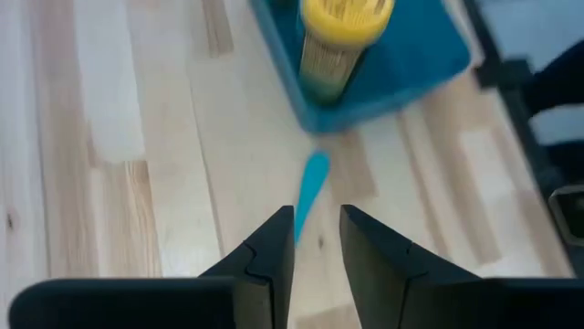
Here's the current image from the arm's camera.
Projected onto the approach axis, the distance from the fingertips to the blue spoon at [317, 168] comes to 0.132 m.
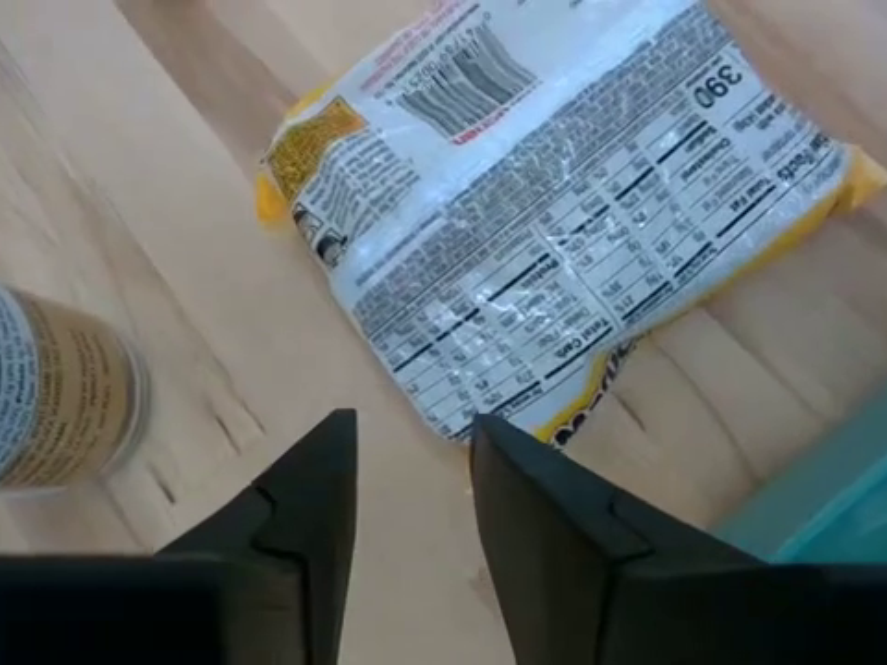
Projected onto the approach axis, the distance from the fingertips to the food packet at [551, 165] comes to 0.046 m.
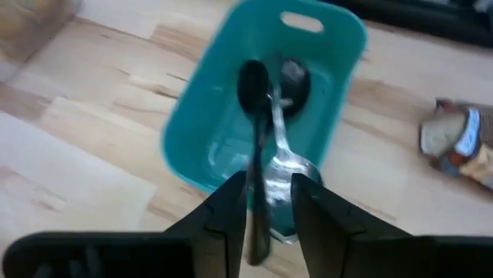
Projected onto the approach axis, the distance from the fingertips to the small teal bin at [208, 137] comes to 0.097 m.
